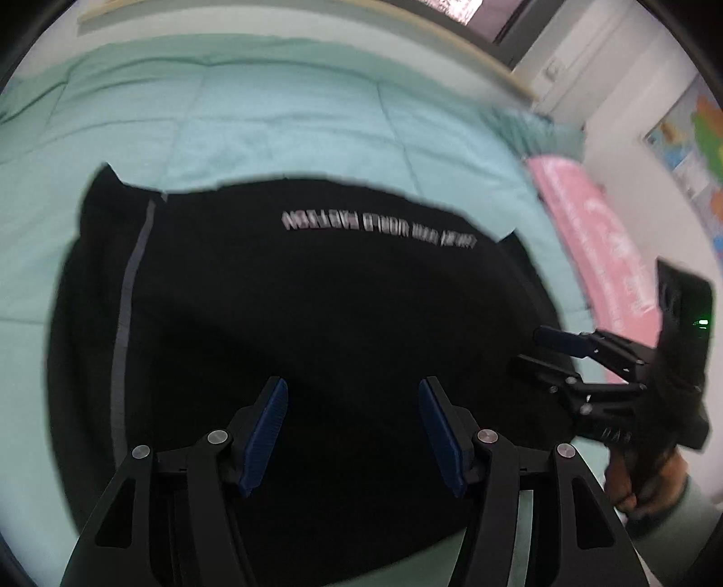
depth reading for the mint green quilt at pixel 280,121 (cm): 33.6
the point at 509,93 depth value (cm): 58.2
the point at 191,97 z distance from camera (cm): 28.9
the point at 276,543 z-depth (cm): 11.1
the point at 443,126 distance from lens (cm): 51.0
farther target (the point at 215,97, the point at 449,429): point at 215,97
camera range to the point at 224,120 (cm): 29.6
